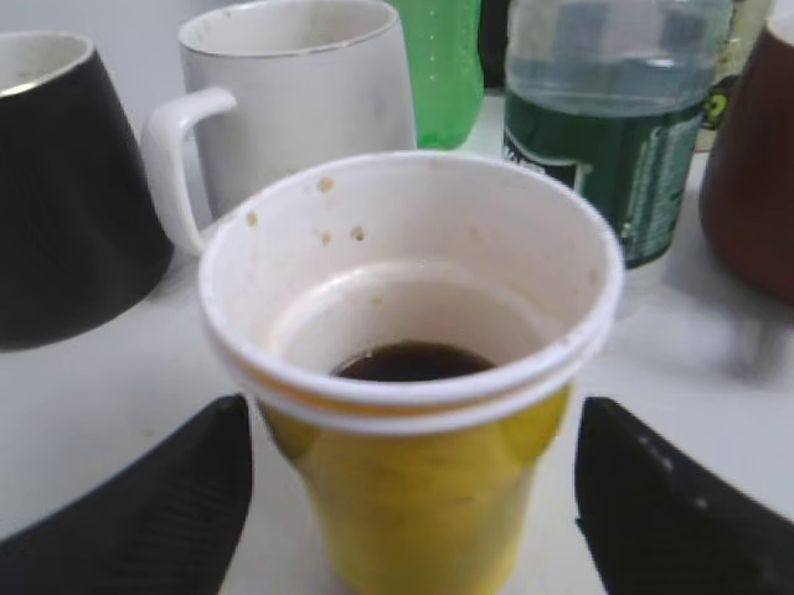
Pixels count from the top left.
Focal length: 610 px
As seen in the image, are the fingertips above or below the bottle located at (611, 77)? below
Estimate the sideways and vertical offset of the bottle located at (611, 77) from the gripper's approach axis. right by 2.1 in and up by 2.6 in
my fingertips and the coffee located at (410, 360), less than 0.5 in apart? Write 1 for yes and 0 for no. 0
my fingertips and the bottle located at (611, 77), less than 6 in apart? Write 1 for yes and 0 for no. 1
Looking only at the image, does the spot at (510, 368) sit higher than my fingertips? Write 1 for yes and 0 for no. 1
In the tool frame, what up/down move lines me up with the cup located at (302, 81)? up by 2.5 in
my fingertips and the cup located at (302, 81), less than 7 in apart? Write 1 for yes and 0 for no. 1
